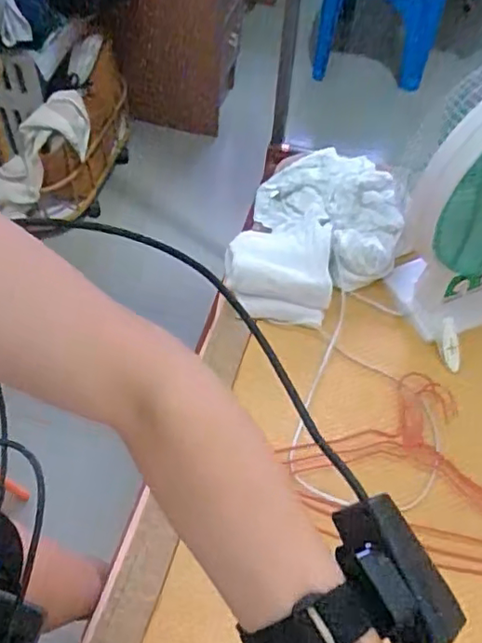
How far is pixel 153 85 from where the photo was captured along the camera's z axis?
2.022 m

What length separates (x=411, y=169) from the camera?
0.888 m

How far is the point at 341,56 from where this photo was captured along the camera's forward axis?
2.575 meters

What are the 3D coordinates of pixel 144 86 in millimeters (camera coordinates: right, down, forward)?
(-338, -797, 2042)

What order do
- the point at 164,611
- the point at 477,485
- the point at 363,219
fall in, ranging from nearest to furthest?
the point at 164,611, the point at 477,485, the point at 363,219

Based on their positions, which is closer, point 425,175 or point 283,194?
point 425,175

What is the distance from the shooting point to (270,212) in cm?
111.1

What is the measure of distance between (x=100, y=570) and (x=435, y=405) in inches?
21.15

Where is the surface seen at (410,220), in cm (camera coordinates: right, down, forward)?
(27.1, -16.0, 98.6)

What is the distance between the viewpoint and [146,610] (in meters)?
0.684

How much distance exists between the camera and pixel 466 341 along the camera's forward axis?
95.5cm

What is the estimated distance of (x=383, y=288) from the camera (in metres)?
1.032

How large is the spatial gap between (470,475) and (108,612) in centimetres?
53.2

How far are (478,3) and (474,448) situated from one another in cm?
205.2

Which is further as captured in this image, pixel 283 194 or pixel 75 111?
pixel 75 111

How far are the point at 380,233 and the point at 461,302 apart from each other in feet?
0.628

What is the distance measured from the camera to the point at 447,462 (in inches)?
33.36

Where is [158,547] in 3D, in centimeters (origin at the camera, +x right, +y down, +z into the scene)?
(-11.2, 30.7, 75.6)

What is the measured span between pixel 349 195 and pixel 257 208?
0.167 m

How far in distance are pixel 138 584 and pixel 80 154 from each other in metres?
1.146

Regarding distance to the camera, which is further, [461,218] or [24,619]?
[461,218]

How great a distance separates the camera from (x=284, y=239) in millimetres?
1003

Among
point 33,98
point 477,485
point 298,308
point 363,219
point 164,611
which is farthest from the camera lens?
point 33,98
